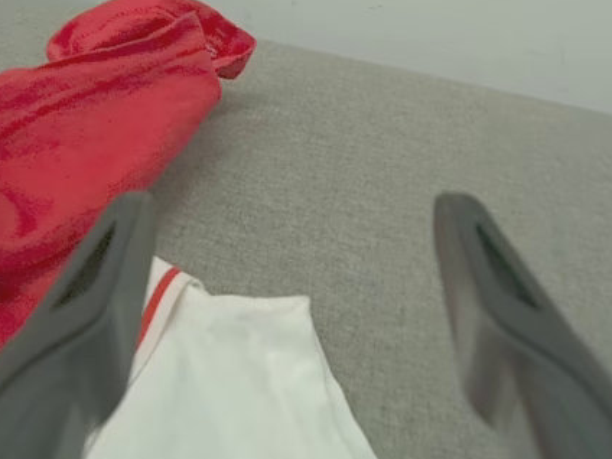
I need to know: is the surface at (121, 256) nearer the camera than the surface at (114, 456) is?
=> yep
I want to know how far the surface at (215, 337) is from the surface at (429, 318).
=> That's roughly 83 mm.
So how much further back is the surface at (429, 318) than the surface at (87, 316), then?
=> Close to 184 mm.
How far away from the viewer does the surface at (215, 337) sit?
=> Its depth is about 239 mm.
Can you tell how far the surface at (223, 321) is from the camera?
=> 244 mm or so.
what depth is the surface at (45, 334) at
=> About 83 mm from the camera.
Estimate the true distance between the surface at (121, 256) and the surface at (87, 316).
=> Roughly 12 mm in a straight line.
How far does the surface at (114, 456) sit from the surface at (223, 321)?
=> 58 mm or so.
